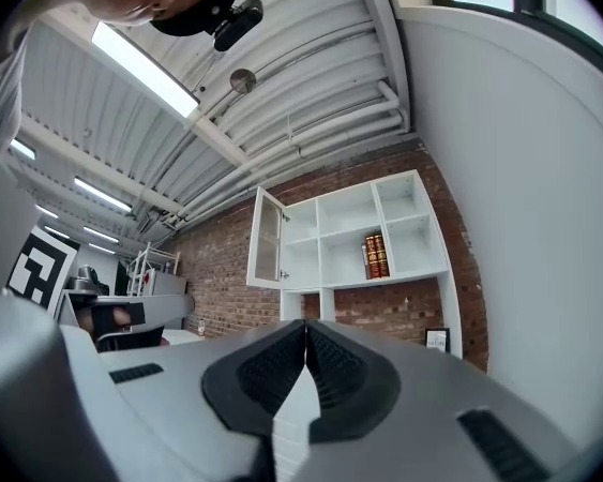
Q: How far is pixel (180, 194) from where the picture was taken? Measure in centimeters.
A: Depth: 263.8cm.
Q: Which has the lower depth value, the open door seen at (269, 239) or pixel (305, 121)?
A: The nearer one is the open door seen at (269, 239).
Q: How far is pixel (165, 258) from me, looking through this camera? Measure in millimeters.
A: 2589mm from the camera.
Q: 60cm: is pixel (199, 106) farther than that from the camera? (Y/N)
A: Y.
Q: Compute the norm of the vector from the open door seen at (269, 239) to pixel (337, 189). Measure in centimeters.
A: They're about 87.6cm apart.
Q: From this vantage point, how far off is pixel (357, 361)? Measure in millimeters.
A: It's about 63mm away.
